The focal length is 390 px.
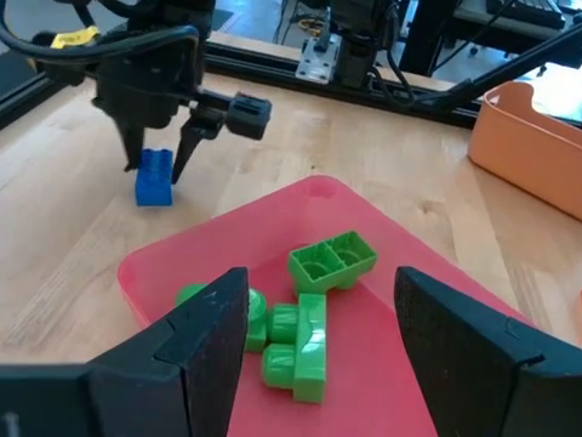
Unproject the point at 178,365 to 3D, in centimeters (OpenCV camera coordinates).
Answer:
(-1.7, 2.2, 5.9)

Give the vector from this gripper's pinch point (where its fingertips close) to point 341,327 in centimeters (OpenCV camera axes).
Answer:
(3.0, 6.1, 18.5)

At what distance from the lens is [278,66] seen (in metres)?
0.621

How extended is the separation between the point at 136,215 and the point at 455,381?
324 mm

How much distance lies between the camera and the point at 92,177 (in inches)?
14.85

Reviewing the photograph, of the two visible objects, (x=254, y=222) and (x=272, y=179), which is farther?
(x=272, y=179)

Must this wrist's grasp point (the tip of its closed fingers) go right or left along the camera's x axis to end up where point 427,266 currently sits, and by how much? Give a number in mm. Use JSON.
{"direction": "right", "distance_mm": 89}

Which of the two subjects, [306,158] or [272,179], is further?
[306,158]

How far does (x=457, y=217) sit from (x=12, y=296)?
1.336 ft

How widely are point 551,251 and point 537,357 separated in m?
0.410

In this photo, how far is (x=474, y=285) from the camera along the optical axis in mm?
258

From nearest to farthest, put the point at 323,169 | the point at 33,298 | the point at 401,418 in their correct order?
the point at 401,418
the point at 33,298
the point at 323,169

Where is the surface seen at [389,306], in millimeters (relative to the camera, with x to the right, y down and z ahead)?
(79, 70, 315)

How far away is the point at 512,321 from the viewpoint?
2.89 inches

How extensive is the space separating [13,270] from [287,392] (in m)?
0.220

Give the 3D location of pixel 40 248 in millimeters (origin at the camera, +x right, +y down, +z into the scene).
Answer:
(-199, 24, 305)

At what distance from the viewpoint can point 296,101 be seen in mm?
569

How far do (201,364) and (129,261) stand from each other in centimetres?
17.8

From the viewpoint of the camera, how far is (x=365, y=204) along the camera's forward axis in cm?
30.5

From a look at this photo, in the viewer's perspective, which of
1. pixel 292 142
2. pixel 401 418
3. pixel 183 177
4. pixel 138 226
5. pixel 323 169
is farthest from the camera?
pixel 292 142

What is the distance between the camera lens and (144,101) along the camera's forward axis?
26.0cm

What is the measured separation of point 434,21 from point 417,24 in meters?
0.037

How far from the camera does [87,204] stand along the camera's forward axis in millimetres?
349

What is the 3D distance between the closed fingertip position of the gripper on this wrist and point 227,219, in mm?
172

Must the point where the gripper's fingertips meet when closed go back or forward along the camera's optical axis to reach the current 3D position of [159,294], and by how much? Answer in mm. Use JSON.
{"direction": "forward", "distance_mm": 156}

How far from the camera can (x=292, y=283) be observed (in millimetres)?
319
